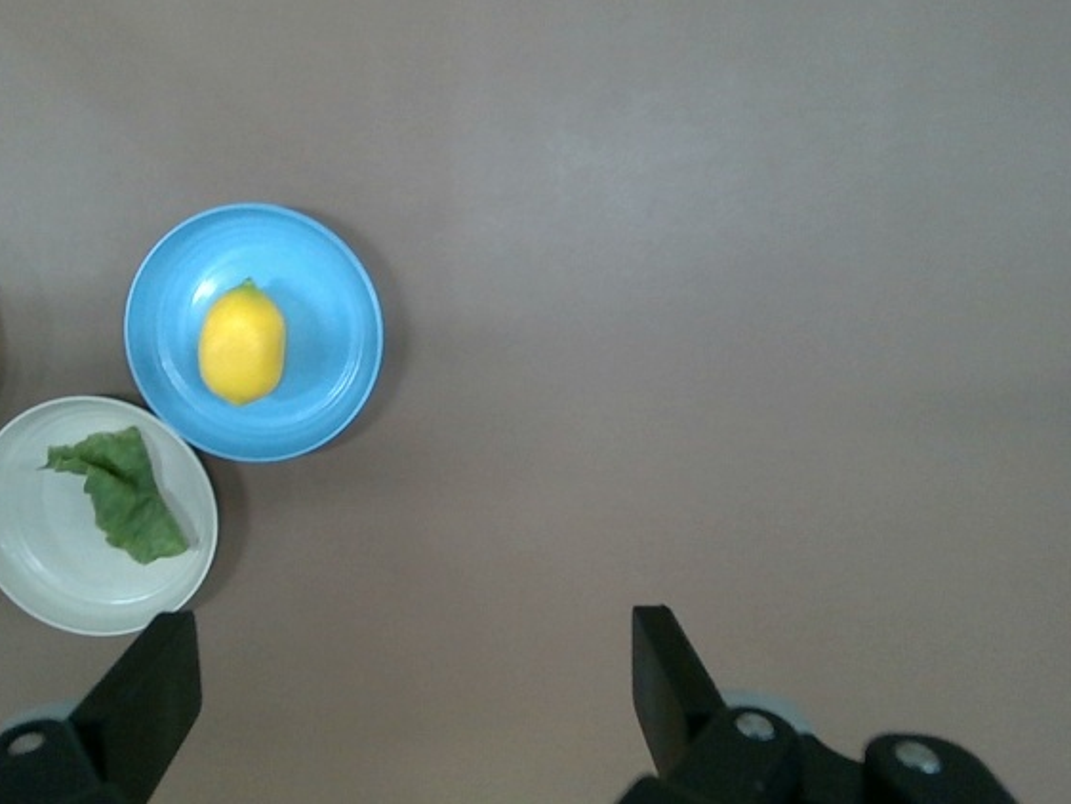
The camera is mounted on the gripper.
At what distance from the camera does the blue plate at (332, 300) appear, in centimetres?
57.2 cm.
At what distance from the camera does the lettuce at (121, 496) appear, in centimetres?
57.5 cm.
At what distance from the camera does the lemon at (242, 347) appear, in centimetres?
52.1 cm.
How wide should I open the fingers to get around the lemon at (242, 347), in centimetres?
6.0 cm.
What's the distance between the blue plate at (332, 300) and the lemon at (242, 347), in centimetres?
8.3 cm.
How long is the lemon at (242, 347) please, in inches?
3.5 in.
